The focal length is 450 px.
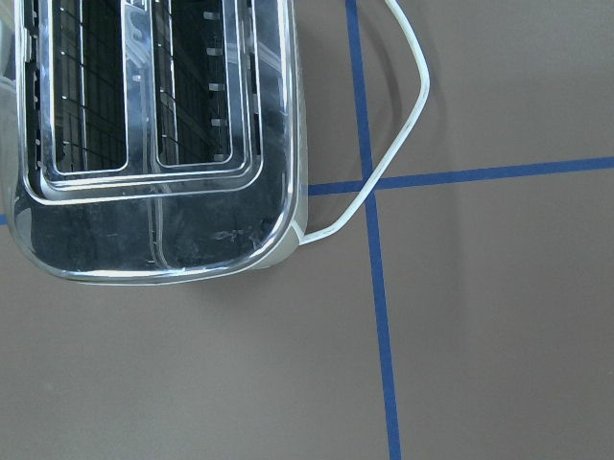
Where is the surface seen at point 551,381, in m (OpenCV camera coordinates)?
(0.211, 0.130, 0.384)

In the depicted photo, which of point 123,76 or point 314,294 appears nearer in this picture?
point 123,76

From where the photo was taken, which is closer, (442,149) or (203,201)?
(203,201)

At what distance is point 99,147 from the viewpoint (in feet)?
0.889

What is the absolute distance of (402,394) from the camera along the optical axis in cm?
38.9

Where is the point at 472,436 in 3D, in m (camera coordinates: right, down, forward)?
(0.143, 0.177, 0.384)

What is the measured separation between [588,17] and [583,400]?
13.34 inches

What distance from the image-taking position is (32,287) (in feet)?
1.335

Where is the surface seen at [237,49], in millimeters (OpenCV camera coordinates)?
(-35, -92, 223)

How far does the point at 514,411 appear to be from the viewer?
384 mm

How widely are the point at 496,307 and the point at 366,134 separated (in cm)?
19.0

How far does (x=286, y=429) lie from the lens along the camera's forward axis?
391 millimetres

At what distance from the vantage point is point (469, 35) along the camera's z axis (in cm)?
40.2

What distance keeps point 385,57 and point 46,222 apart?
0.312 metres

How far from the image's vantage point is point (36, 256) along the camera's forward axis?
0.224 meters

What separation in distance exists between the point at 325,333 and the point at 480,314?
0.446 ft

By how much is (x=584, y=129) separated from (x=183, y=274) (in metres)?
0.369

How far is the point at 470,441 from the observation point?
384 mm

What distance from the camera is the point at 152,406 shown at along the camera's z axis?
397 millimetres

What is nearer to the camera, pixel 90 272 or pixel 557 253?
pixel 90 272

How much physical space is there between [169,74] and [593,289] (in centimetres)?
38.0
